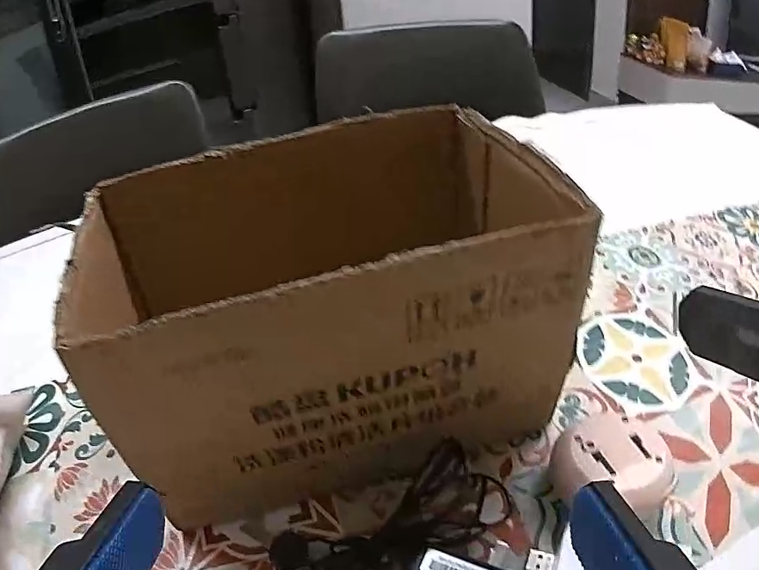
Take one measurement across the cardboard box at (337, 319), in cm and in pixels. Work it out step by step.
Actual size ≈ 20.0 cm
Opposite edges: (288, 136), (381, 477)
Apparent size = sqrt((381 - 288)^2 + (477 - 136)^2) = 353 px
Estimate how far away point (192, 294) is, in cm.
33.6
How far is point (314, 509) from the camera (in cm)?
28.3
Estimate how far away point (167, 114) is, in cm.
61.0
